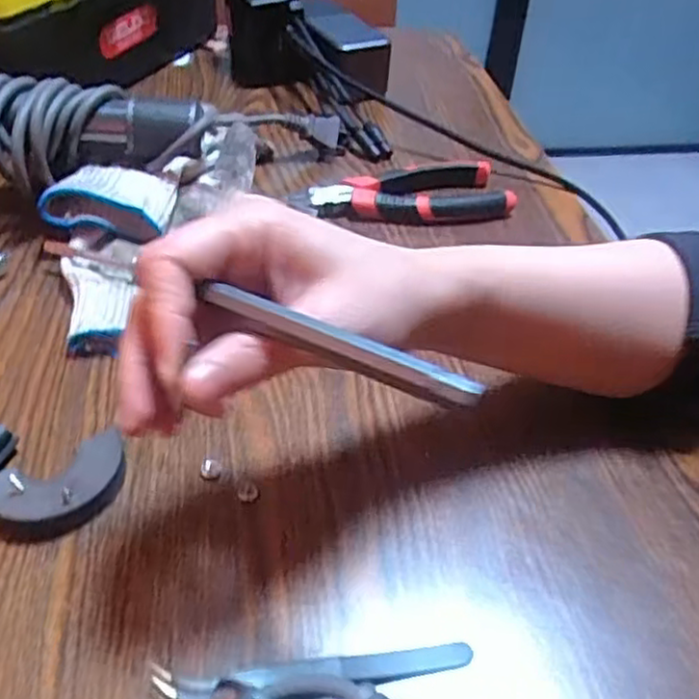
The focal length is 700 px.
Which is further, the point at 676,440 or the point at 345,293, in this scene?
the point at 676,440

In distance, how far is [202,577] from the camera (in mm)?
288

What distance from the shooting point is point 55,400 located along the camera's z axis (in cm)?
35.2

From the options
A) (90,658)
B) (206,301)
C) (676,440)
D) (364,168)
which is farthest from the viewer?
(364,168)

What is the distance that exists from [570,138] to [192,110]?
232.3 cm

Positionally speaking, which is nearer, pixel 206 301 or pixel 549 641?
pixel 206 301

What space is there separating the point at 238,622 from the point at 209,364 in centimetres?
12.0

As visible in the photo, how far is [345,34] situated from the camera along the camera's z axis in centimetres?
60.7

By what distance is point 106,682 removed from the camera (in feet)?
0.83

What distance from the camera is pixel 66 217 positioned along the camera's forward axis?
0.42 m

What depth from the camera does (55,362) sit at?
1.225 ft

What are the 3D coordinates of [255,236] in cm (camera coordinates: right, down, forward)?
(-3.1, -3.7, 23.0)

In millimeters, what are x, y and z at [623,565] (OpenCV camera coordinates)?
(118, 93, 299)

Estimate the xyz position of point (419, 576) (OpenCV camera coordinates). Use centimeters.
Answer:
(2.9, 9.5, 29.2)

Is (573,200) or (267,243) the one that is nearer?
(267,243)

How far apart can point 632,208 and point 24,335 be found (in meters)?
2.02

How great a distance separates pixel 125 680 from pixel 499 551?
158 millimetres

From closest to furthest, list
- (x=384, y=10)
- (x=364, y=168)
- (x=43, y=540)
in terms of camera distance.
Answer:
(x=43, y=540)
(x=364, y=168)
(x=384, y=10)

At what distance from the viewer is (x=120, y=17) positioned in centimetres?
58.5

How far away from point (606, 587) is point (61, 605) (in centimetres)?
22.1

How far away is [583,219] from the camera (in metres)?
0.51

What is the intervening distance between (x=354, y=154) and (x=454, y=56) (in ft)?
0.79

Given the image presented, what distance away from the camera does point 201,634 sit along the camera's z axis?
0.883 ft
